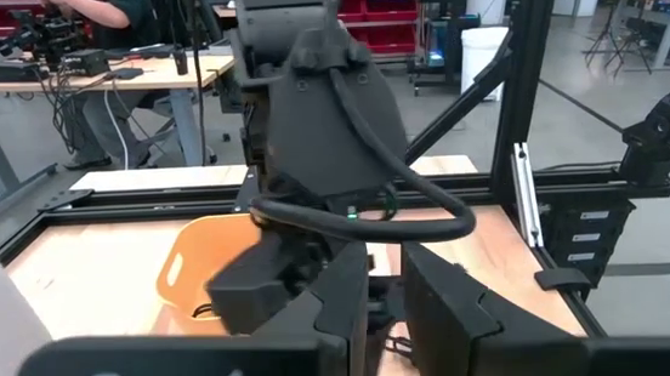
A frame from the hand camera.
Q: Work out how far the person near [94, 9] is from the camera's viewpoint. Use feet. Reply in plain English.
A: I'd estimate 6.2 ft.
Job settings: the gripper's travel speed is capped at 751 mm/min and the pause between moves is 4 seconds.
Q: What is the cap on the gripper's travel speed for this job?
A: The gripper's travel speed is capped at 751 mm/min.
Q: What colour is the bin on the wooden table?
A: Light orange
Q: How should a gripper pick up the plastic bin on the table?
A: Grip it by its rim or the handle slot and lift it slowly, keeping it level.
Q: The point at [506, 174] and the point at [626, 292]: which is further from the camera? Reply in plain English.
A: Looks like the point at [626, 292].
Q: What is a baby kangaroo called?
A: A joey
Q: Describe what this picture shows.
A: A black robot arm with a looping cable stands over a light wooden table with a plastic bin on it, in a workshop where someone is at a desk in the background.
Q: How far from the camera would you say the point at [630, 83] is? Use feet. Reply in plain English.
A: Approximately 12.7 ft.
